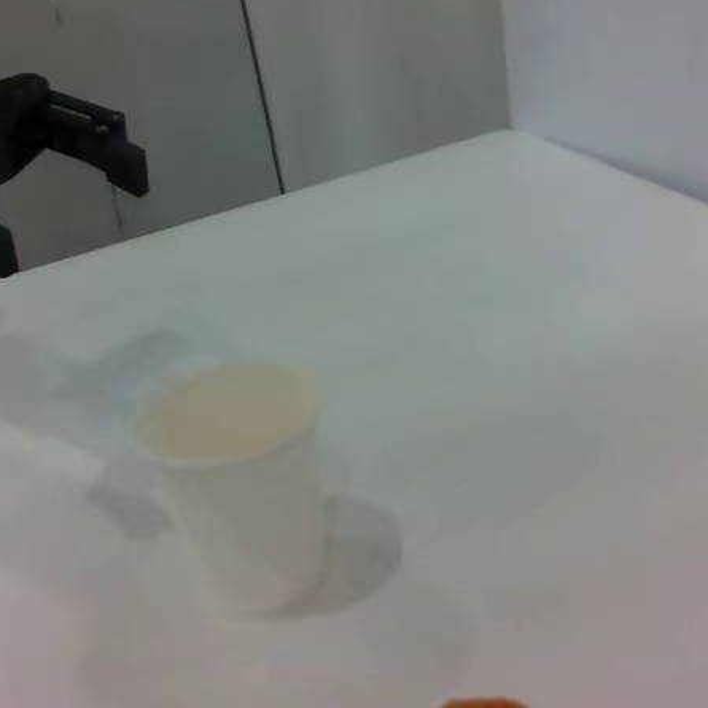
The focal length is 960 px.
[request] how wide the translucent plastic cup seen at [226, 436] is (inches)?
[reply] 2.3 inches
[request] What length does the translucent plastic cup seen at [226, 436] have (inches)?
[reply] 3.8 inches
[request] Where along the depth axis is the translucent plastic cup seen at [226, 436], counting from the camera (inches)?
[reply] 15.7 inches
